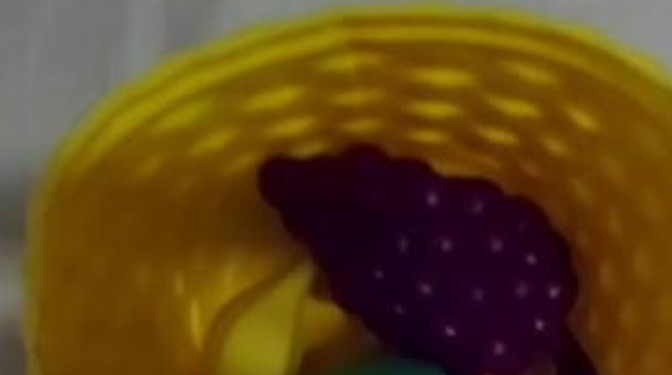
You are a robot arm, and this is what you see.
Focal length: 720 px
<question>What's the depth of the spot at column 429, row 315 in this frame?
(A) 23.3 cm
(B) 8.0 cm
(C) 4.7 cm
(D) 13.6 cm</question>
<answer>(A)</answer>
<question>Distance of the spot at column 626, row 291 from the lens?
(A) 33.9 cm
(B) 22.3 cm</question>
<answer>(B)</answer>
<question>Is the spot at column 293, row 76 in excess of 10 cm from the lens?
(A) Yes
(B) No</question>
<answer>(A)</answer>
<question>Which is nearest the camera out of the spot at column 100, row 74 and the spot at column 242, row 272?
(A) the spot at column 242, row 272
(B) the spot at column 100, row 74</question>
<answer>(A)</answer>
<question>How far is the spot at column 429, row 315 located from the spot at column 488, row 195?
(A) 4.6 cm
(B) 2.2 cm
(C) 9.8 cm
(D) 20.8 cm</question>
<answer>(A)</answer>
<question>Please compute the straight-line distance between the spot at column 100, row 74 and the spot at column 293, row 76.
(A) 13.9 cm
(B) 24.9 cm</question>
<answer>(A)</answer>
